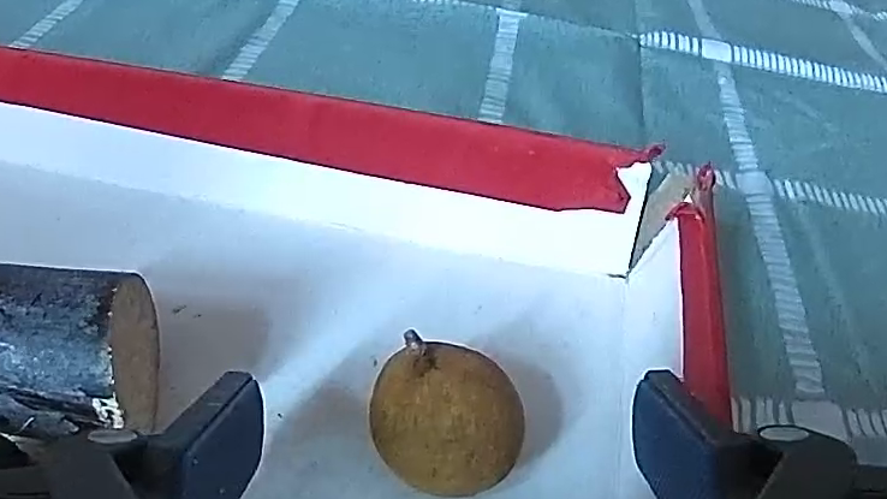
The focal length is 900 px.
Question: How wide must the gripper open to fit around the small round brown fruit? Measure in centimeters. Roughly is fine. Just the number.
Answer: 3

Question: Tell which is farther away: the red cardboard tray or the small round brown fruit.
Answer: red cardboard tray

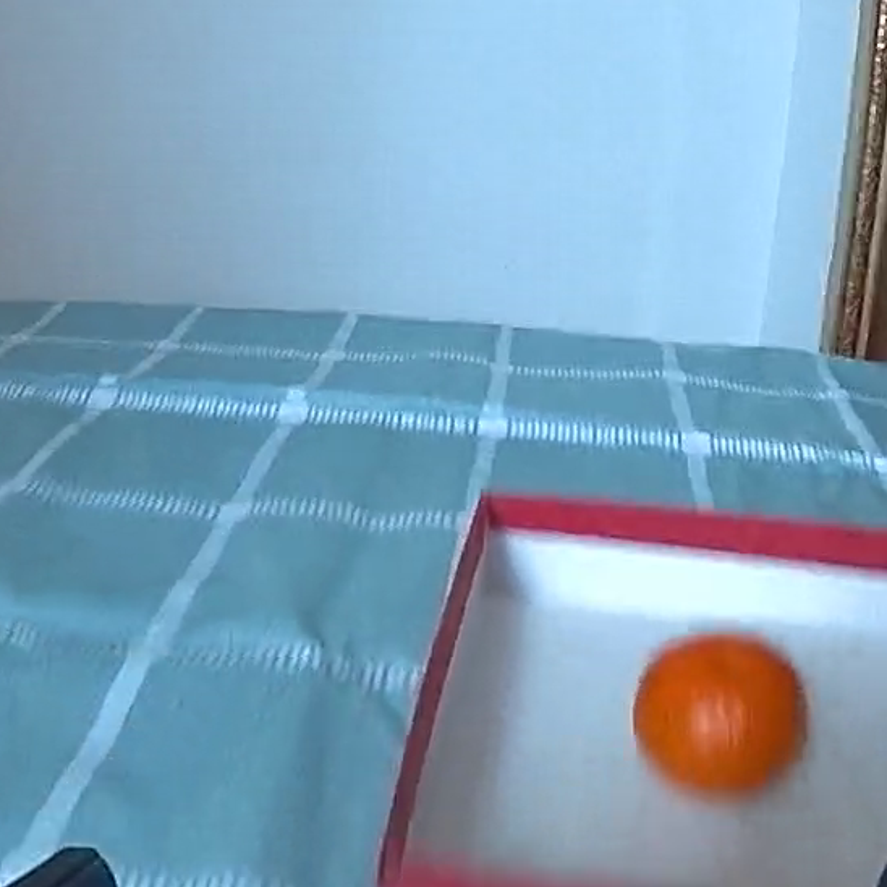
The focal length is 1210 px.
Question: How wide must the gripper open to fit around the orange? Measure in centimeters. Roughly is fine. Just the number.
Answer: 4

